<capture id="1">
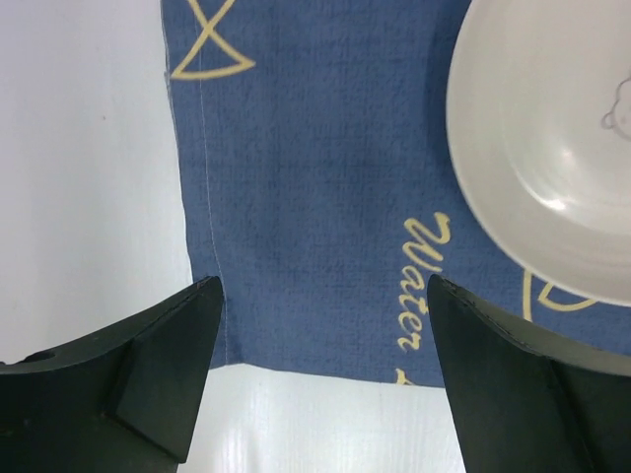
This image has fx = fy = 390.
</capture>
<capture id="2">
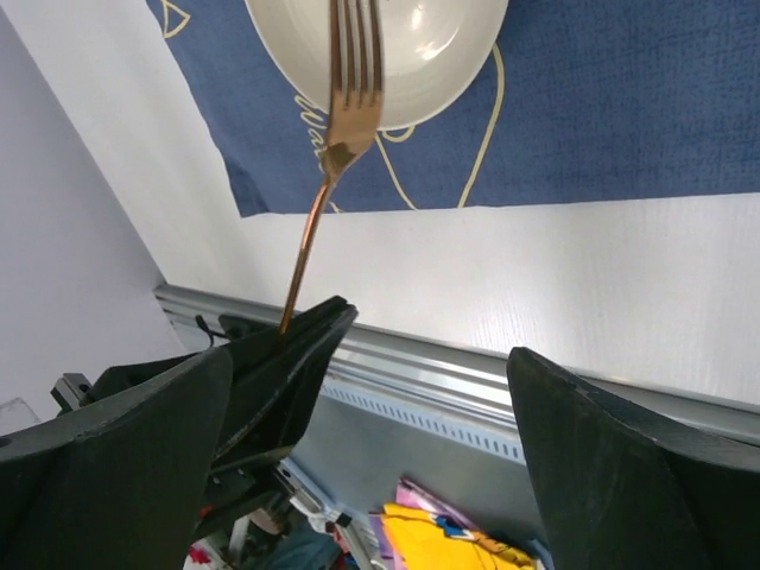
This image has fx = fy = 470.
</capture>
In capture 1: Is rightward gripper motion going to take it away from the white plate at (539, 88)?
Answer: no
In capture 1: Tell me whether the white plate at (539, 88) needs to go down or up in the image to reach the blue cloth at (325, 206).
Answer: down
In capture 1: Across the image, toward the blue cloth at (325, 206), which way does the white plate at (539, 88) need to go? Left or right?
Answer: left
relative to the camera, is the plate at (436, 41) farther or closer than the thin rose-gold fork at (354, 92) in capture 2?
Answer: farther
